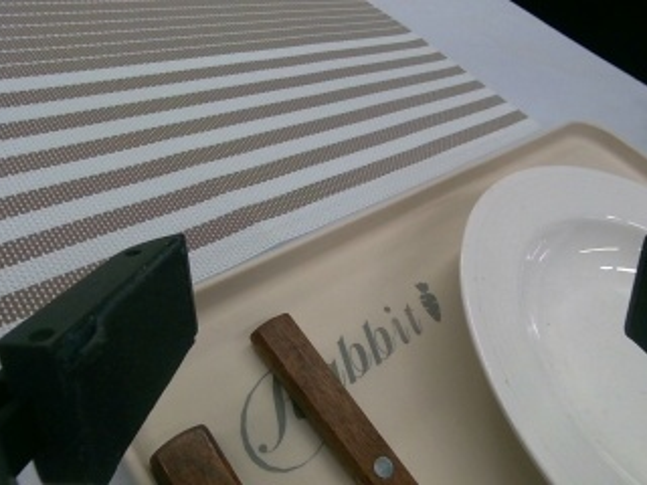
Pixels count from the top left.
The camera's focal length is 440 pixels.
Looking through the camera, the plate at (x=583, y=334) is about 20.0 centimetres away.
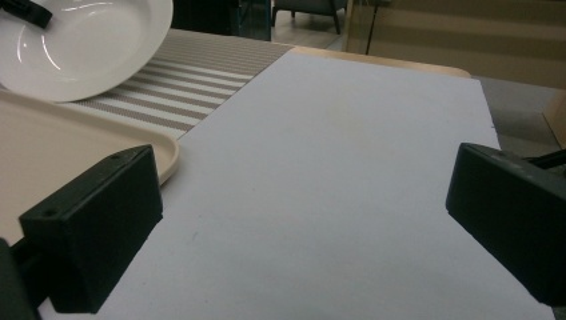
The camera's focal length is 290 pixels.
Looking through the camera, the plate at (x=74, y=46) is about 34.7 centimetres away.
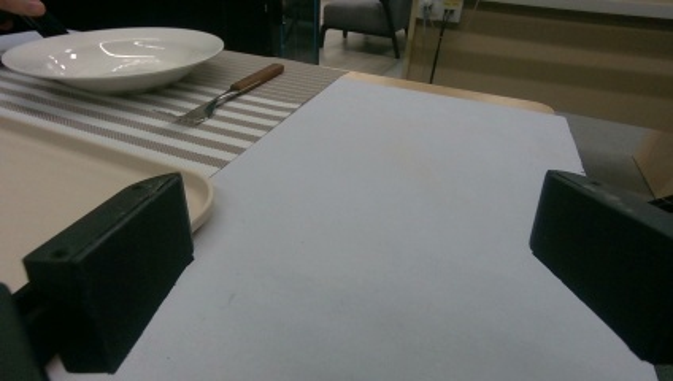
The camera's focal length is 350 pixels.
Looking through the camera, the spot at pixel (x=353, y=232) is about 20.3 centimetres away.
